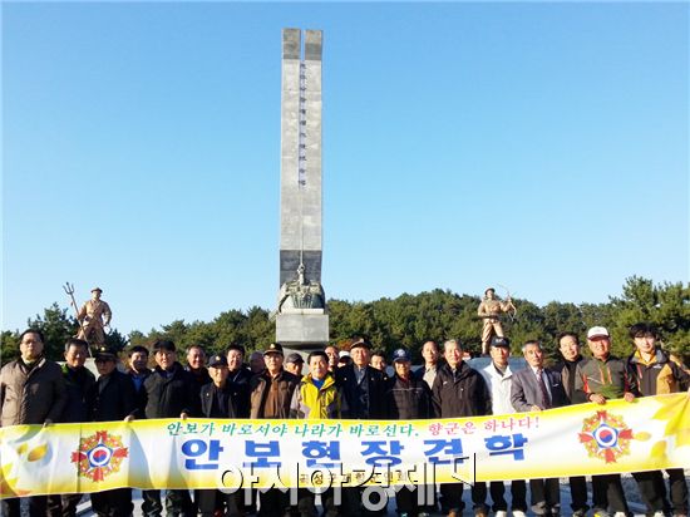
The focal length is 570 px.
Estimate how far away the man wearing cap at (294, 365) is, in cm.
494.9
